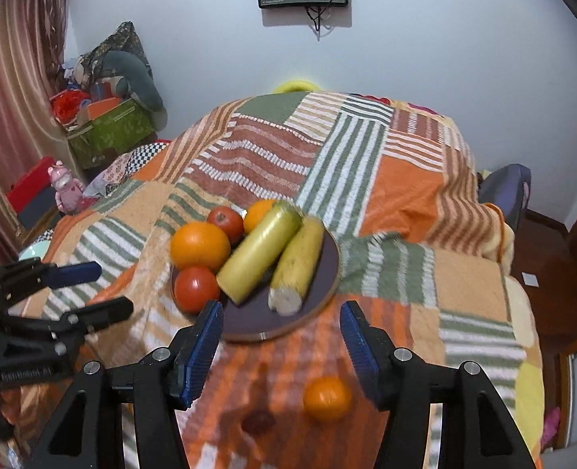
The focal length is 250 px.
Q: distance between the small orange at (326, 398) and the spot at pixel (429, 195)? 29.5 centimetres.
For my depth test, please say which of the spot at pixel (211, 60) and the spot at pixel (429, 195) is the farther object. The spot at pixel (211, 60).
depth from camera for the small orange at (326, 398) 15.1 centimetres.
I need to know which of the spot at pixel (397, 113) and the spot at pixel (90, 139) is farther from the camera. The spot at pixel (90, 139).
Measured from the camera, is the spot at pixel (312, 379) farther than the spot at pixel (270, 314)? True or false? False.
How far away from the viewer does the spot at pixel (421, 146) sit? 40.8 centimetres.
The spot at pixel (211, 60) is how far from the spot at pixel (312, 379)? 142.8 centimetres.
